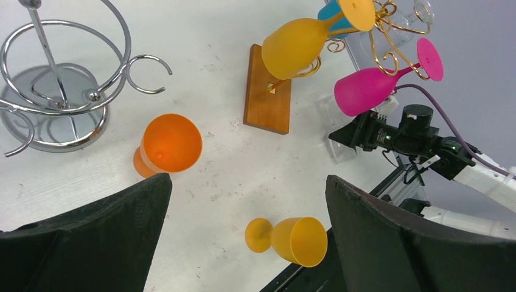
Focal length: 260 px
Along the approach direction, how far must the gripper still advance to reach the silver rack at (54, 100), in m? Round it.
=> 0.24 m from the fingertips.
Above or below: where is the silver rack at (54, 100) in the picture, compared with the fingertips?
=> The silver rack at (54, 100) appears above the fingertips in the picture.
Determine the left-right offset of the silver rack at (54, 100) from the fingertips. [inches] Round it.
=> 13 in to the left, roughly.
